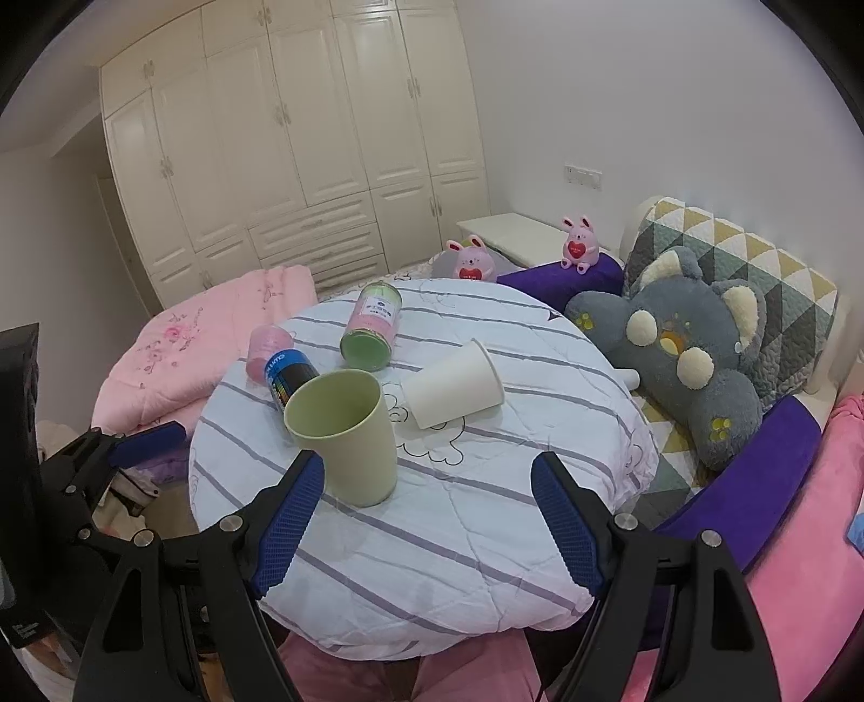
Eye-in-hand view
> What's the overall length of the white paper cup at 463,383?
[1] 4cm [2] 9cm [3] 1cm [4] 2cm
[2]
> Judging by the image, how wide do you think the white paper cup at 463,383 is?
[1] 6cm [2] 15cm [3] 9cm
[1]
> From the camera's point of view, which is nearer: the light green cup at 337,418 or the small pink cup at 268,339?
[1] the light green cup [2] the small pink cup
[1]
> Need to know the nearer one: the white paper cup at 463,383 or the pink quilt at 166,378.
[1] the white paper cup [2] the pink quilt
[1]
